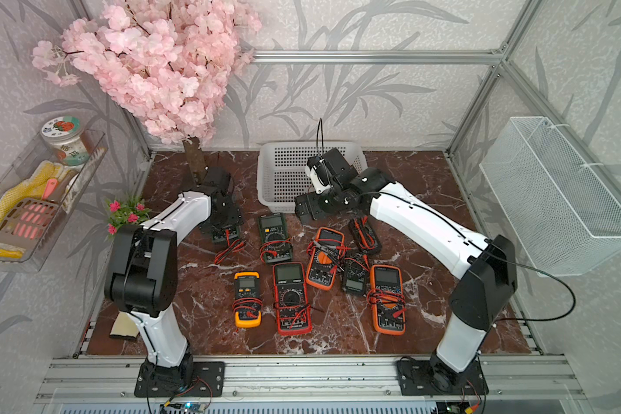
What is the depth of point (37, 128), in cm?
72.3
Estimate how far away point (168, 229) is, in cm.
53.1
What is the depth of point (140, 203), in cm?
92.4
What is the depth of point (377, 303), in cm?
83.0
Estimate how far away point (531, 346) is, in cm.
81.7
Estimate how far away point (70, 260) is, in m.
0.855
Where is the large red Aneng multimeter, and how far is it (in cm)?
(293, 313), 80.8 cm
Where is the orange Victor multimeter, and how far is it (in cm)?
(328, 245), 91.6 cm
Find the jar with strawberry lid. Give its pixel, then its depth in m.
(65, 134), 0.704 m
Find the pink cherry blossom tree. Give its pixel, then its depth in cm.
(172, 44), 60.5 cm
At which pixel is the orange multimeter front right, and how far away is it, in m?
(387, 297), 0.838 m
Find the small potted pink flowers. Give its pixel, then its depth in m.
(124, 217), 0.880 m
